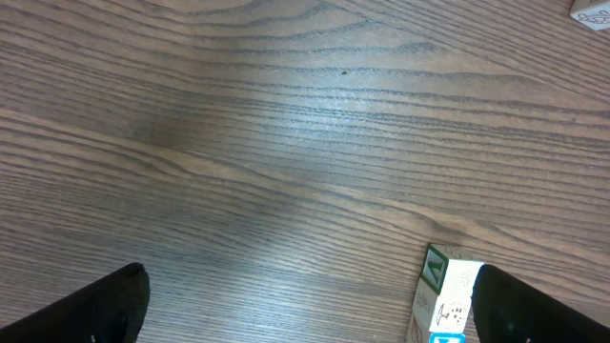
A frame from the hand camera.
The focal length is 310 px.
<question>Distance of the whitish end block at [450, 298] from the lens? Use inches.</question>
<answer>Around 9.1in.</answer>
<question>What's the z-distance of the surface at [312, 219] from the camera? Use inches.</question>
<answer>Around 9.3in.</answer>
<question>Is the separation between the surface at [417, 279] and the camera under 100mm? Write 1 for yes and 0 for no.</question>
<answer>0</answer>
